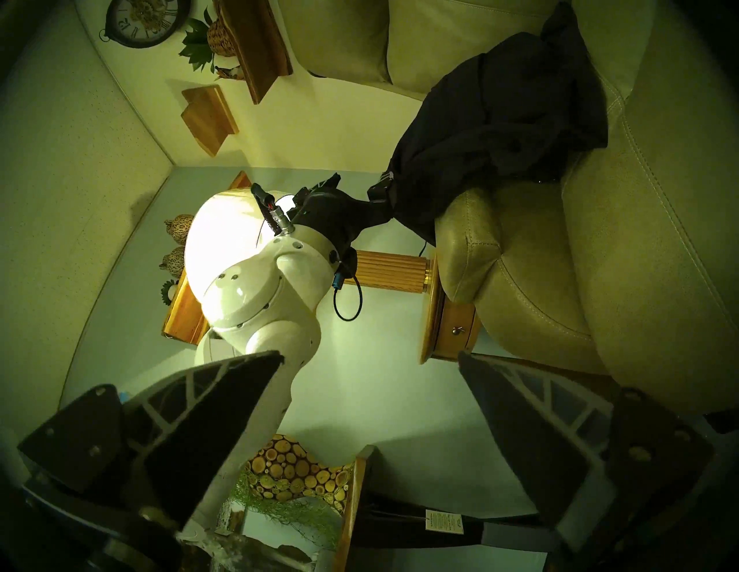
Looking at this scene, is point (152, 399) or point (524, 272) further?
point (524, 272)

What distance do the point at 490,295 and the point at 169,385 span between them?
38.4 centimetres

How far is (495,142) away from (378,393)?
1008 mm

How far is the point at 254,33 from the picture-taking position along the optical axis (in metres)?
0.912

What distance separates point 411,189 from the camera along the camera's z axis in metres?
0.416

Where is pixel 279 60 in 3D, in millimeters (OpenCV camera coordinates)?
(-371, -948, 1086)

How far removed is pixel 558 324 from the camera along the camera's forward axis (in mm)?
301

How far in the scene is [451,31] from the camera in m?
0.444

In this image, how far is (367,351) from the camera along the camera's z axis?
1.180 meters

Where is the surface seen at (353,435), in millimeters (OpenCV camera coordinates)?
(-48, 596, 1039)

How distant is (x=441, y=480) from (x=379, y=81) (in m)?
1.295

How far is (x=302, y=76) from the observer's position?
1.172m

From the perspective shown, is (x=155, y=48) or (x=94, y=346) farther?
(x=94, y=346)

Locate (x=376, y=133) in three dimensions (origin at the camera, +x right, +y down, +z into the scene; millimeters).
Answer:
(57, -744, 1380)

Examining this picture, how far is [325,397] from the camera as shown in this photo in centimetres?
111.2

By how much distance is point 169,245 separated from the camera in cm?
153.9

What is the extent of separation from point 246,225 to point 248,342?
0.660 metres

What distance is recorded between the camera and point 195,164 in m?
1.827

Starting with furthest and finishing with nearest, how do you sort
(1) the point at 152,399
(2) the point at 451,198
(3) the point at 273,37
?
(3) the point at 273,37 → (2) the point at 451,198 → (1) the point at 152,399

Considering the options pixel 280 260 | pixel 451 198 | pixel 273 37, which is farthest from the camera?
pixel 273 37

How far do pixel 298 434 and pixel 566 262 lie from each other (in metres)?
1.096

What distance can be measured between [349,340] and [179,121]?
163.8 centimetres

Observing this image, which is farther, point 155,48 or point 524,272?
point 155,48
